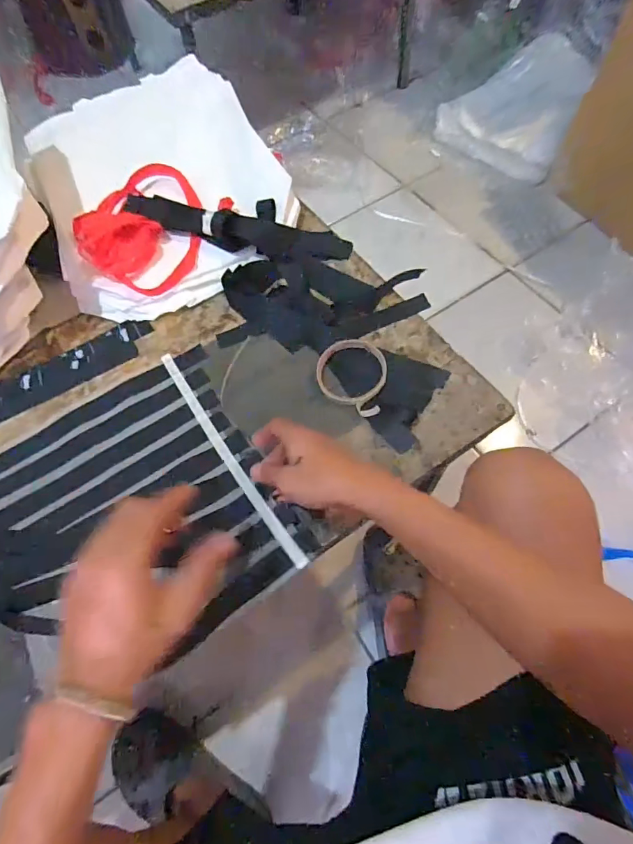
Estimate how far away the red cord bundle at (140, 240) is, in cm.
63.7
